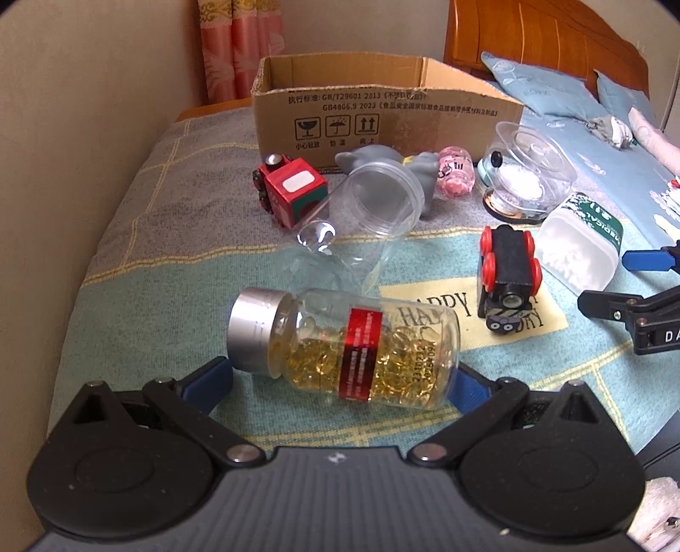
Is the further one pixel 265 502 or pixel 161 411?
pixel 161 411

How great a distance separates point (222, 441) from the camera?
0.065 meters

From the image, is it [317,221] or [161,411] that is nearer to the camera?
[161,411]

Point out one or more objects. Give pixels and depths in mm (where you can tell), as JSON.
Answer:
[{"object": "red toy train", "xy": [291, 193], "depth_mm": 172}, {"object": "clear empty jar", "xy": [361, 217]}, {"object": "open cardboard box", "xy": [383, 111], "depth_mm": 228}, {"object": "capsule bottle", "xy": [349, 344], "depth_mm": 114}, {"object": "pink toy", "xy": [455, 176], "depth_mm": 233}]

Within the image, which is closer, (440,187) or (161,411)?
(161,411)

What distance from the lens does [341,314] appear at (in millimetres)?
124

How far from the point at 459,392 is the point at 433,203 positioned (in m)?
0.170

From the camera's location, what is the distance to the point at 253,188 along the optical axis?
25.0 cm

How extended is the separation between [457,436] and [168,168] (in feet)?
1.088

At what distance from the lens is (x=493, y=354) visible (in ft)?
0.507

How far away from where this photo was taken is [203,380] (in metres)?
0.109

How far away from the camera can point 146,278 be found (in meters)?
0.186

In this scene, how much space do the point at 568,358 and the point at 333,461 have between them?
17.0cm

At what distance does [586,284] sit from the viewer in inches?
6.76

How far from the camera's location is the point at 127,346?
0.154 meters

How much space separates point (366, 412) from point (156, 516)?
4.34 inches

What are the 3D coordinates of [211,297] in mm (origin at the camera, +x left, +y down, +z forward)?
(74, 7, 178)

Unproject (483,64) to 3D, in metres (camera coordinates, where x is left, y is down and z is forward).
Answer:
(-0.632, -0.946, 1.002)
